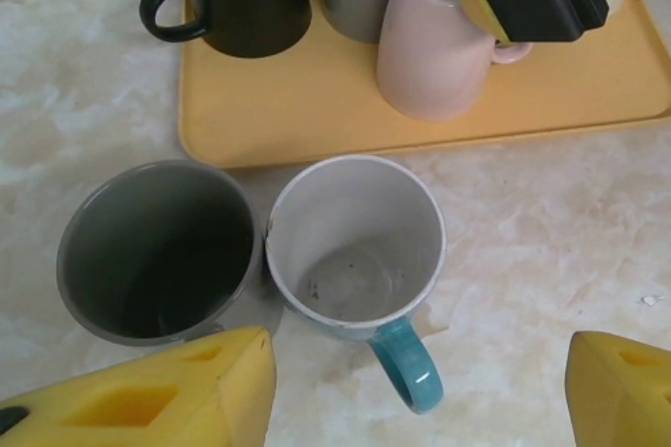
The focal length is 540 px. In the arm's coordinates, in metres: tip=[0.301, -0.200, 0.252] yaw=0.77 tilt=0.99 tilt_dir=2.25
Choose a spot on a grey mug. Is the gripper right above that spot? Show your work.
Grey mug: pixel (158, 252)
Spot straight below the gripper: (362, 437)
Error right in the picture ~ -0.114 m
Error up in the picture ~ 0.082 m
Picture right, in the arm's axes = (cos(yaw), sin(yaw)) = (cos(0.77), sin(0.77)) = (0.718, 0.696)
Picture up, in the arm's axes = (-sin(yaw), cos(yaw)) = (-0.696, 0.718)
Move = error right * picture right + error up * picture up = -0.114 * (0.718, 0.696) + 0.082 * (-0.696, 0.718) = (-0.139, -0.020) m
New position = tip + move = (0.301, -0.200) + (-0.139, -0.020) = (0.162, -0.220) m
Distance to move = sqrt((-0.139)**2 + (-0.020)**2) = 0.140 m
Lined up (within 0.02 m)? 0.140 >= 0.02, so no
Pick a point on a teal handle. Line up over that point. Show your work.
Teal handle: pixel (407, 366)
Spot straight below the gripper: (362, 437)
Error right in the picture ~ 0.015 m
Error up in the picture ~ 0.024 m
Picture right, in the arm's axes = (cos(yaw), sin(yaw)) = (cos(0.77), sin(0.77)) = (0.718, 0.696)
Picture up, in the arm's axes = (-sin(yaw), cos(yaw)) = (-0.696, 0.718)
Move = error right * picture right + error up * picture up = 0.015 * (0.718, 0.696) + 0.024 * (-0.696, 0.718) = (-0.006, 0.028) m
New position = tip + move = (0.301, -0.200) + (-0.006, 0.028) = (0.295, -0.172) m
Distance to move = sqrt((-0.006)**2 + 0.028**2) = 0.029 m
Lined up already (within 0.02 m)? 0.029 >= 0.02, so no
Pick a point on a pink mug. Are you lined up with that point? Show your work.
Pink mug: pixel (429, 30)
Spot straight below the gripper: (362, 437)
Error right in the picture ~ 0.024 m
Error up in the picture ~ 0.216 m
Picture right, in the arm's axes = (cos(yaw), sin(yaw)) = (cos(0.77), sin(0.77)) = (0.718, 0.696)
Picture up, in the arm's axes = (-sin(yaw), cos(yaw)) = (-0.696, 0.718)
Move = error right * picture right + error up * picture up = 0.024 * (0.718, 0.696) + 0.216 * (-0.696, 0.718) = (-0.133, 0.172) m
New position = tip + move = (0.301, -0.200) + (-0.133, 0.172) = (0.168, -0.028) m
Distance to move = sqrt((-0.133)**2 + 0.172**2) = 0.217 m
Lined up (within 0.02 m)? 0.217 >= 0.02, so no
